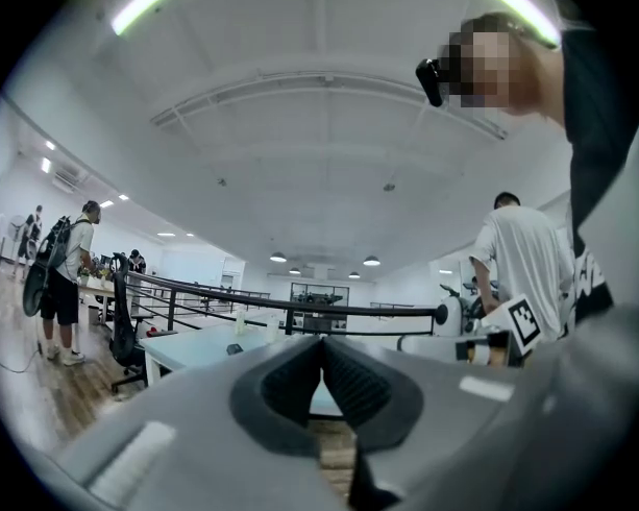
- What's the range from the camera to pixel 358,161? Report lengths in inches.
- The range from the camera to pixel 358,161 is 111.9 in.
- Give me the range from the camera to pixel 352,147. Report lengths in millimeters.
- The range from the camera to pixel 352,147 is 2549 mm.
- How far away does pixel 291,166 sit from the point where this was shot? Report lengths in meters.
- The camera is separated from pixel 291,166 by 3.108 m.
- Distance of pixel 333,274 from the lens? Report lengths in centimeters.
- Along the camera's viewing axis, pixel 333,274 is 826.9 cm out.
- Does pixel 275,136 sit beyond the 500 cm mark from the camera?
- No
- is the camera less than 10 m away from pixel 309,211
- Yes
